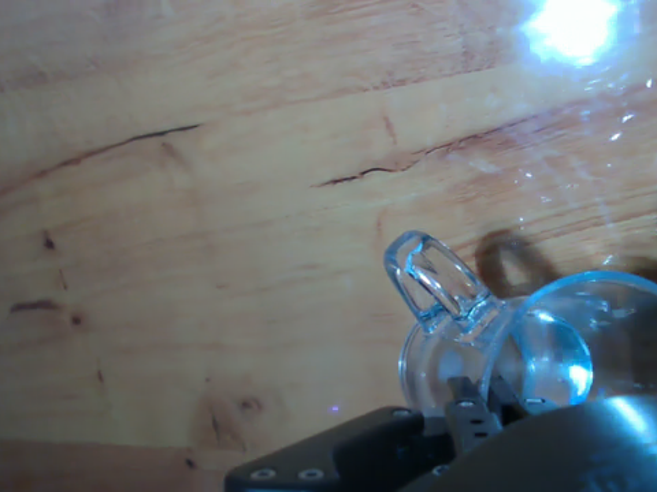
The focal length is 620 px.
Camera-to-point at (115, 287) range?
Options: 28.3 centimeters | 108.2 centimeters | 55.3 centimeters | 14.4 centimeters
55.3 centimeters
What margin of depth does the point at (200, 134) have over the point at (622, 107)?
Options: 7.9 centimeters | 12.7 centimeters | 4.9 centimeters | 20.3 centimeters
12.7 centimeters
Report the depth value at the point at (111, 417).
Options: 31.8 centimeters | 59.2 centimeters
59.2 centimeters
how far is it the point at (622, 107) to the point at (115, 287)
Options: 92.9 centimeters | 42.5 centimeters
42.5 centimeters
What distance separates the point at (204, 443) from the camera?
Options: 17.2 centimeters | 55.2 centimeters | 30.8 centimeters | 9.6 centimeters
55.2 centimeters
